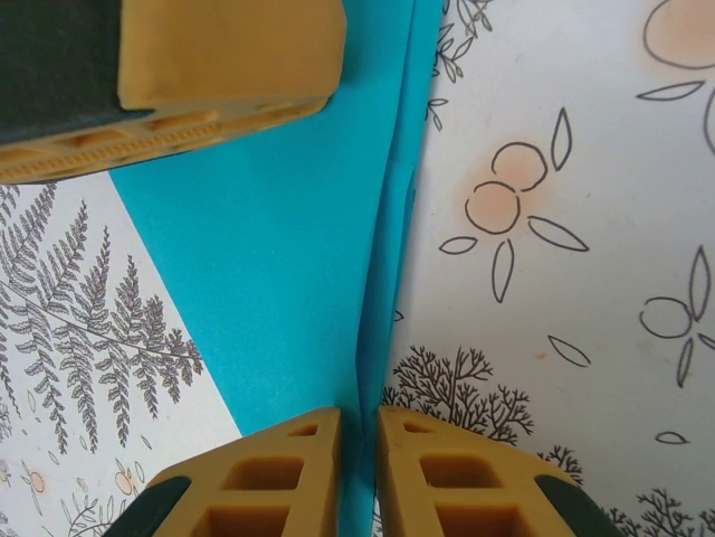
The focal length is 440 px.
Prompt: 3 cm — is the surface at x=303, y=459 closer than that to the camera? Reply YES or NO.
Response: NO.

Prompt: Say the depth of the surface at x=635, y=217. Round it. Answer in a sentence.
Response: In camera coordinates, the surface at x=635, y=217 has a depth of 7 cm.

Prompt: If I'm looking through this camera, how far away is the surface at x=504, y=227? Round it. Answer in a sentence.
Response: The surface at x=504, y=227 is at a depth of 8 cm.

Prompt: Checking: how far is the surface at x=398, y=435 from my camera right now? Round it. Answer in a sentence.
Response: The range from the camera to the surface at x=398, y=435 is 8 cm.

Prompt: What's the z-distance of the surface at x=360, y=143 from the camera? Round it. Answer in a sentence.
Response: The image puts the surface at x=360, y=143 at a depth of 8 cm.

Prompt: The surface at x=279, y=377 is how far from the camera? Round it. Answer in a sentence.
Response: The surface at x=279, y=377 sits 10 cm from the camera.

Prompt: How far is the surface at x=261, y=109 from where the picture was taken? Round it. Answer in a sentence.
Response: The camera sees the surface at x=261, y=109 at a depth of 7 cm.

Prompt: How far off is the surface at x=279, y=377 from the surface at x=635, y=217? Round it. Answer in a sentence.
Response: From the surface at x=635, y=217 to the surface at x=279, y=377 it is 8 cm.

